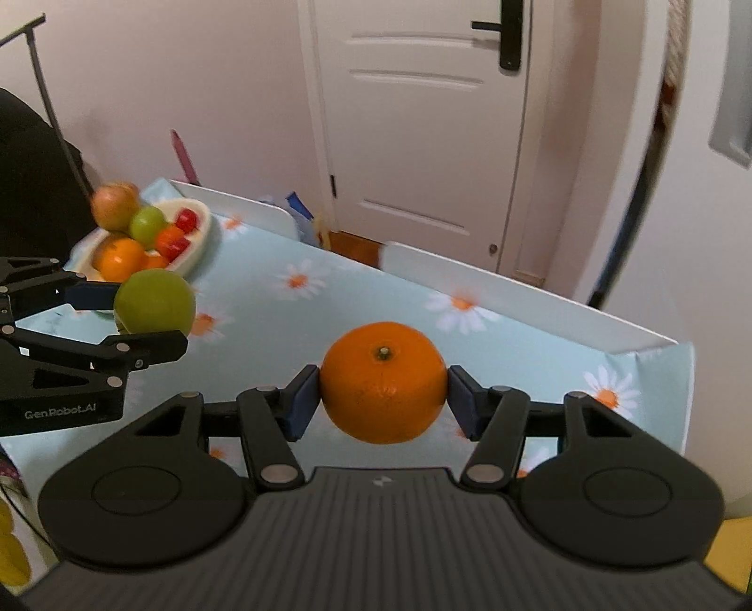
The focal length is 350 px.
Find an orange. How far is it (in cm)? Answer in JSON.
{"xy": [382, 378], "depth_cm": 11.8}
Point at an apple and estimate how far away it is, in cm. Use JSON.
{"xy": [155, 300], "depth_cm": 16.6}
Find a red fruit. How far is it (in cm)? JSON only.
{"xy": [186, 219], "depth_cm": 38.0}
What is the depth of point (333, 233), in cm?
168.6
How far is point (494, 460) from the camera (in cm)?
6.1
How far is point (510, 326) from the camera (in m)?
0.273
